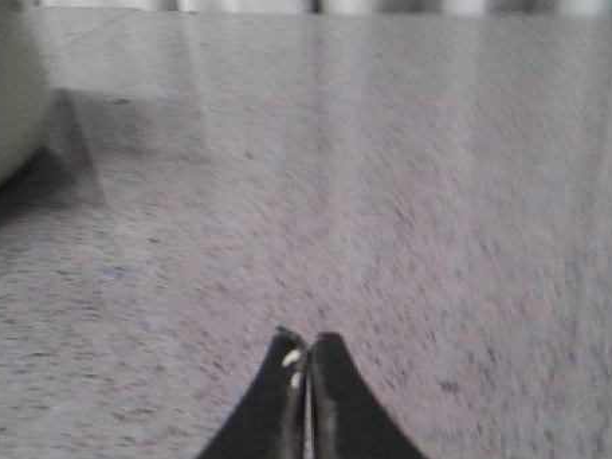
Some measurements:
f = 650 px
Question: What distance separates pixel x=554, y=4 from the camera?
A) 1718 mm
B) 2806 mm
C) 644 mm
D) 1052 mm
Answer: C

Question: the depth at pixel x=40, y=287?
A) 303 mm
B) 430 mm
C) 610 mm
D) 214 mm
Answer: A

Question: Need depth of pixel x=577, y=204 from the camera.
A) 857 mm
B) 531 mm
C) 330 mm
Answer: C

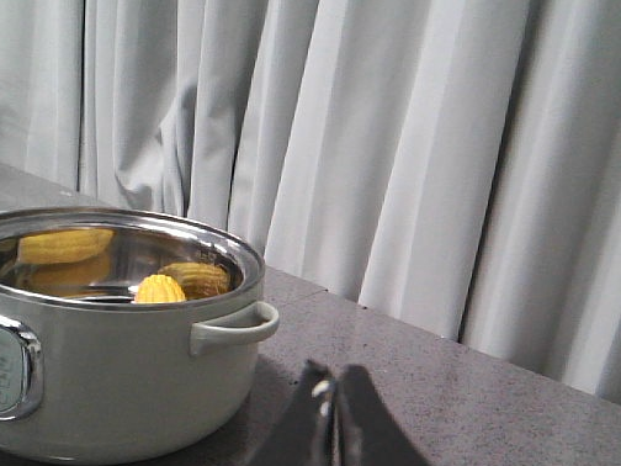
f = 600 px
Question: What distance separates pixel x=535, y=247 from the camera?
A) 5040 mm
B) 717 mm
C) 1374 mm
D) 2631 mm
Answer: B

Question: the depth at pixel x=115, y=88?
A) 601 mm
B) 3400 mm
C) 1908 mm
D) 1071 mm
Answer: D

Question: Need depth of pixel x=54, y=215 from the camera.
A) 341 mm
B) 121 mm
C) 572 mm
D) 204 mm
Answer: C

